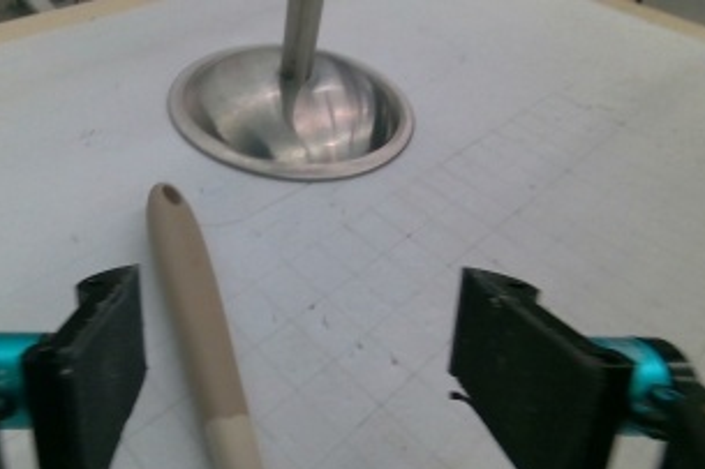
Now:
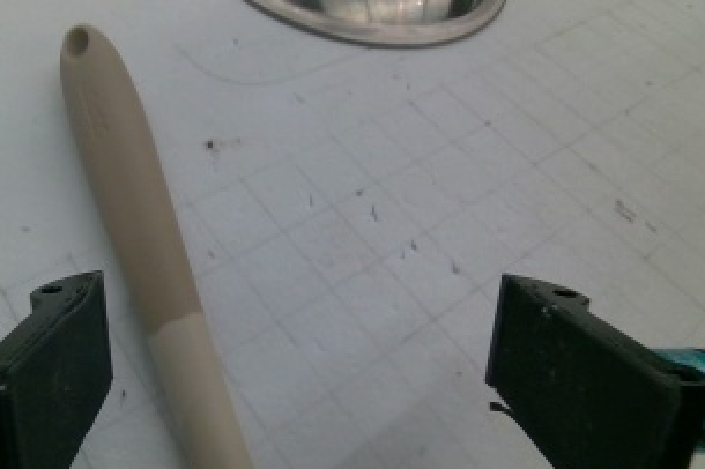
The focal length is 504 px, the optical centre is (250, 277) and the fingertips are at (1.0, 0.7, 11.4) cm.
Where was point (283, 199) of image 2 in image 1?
[251, 320]
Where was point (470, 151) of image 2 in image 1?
[397, 260]
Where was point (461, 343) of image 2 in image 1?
[404, 422]
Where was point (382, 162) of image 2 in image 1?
[327, 279]
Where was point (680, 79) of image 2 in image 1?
[556, 181]
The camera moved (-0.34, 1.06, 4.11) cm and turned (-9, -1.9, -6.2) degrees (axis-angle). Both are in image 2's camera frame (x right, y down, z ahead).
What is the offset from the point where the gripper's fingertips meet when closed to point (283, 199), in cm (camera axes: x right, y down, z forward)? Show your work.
Same point in image 1: (251, 320)
Lens distortion: small
Corrected for the turn = (251, 320) rotated by (9, 1.9, 6.2) degrees = (267, 242)
Parallax in y = 242 - 199 = 43 px
Pixels from centre = 242 - 277 = -35 px
Depth = (focal length · move down - pixels from centre · move ahead) / parallax = (504 · 1.06 - (-35) · 4.11) / 43 = (534.24 - (-143.85)) / 43 = 678.09 / 43 = 15.8 cm
Right of the camera = (x - centre x) · depth / focal length = (283 - 250) · 15.8 / 504 = 1.0 cm
Down from the camera = (y - centre y) · depth / focal length = (199 - 277) · 15.8 / 504 = -2.4 cm
From the fingertips = (right, down, depth) - fingertips = (1.0, -2.4, 15.8) - (1.0, 0.7, 11.4) = (0.0, -3.1, 4.4) cm
Between the fingers? no
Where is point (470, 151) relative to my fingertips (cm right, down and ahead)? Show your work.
Same point in image 1: (397, 260)
Lens distortion: small
Corrected for the turn = (397, 260) rotated by (9, 1.9, 6.2) degrees = (423, 197)
Parallax in x = 423 - 470 = -47 px
Pixels from centre = 423 - 250 = 173 px
Depth = (focal length · move right - pixels from centre · move ahead) / parallax = (504 · (-0.34) - 173 · 4.11) / (-47) = (-171.36 - 711.03) / (-47) = -882.39 / (-47) = 18.8 cm
Right of the camera = (x - centre x) · depth / focal length = (470 - 250) · 18.8 / 504 = 8.2 cm
Down from the camera = (y - centre y) · depth / focal length = (151 - 277) · 18.8 / 504 = -4.7 cm
From the fingertips = (right, down, depth) - fingertips = (8.2, -4.7, 18.8) - (1.0, 0.7, 11.4) = (7.2, -5.4, 7.4) cm
Between the fingers? no
